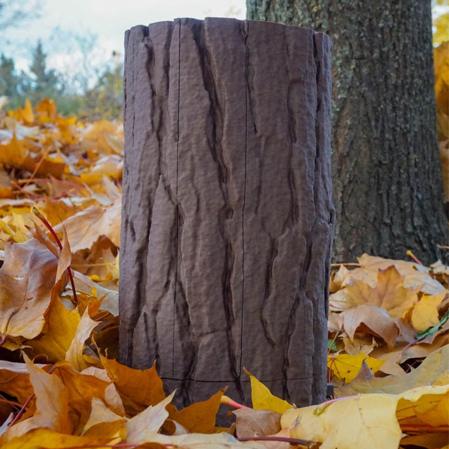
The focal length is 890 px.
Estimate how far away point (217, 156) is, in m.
0.896
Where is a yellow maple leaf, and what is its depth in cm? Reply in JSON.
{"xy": [351, 365], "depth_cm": 102.4}
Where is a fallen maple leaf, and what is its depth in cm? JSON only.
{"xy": [383, 293], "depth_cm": 127.0}
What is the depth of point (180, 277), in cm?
91.1
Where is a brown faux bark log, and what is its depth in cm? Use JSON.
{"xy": [226, 206], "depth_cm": 89.9}
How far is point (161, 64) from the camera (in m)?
0.909
